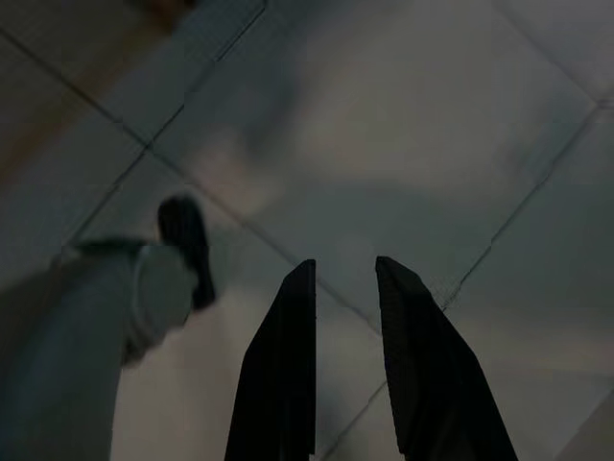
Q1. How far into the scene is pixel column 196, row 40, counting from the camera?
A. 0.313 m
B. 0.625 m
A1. B

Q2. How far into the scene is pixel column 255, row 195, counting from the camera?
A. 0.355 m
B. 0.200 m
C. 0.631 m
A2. C

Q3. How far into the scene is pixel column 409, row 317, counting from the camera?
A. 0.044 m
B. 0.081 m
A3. B

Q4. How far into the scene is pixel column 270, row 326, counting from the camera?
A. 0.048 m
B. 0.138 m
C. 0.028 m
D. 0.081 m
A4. D

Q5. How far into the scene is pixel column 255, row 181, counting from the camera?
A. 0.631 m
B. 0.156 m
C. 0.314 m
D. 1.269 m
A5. A

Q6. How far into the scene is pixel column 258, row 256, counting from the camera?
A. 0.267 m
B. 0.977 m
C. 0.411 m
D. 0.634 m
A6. D

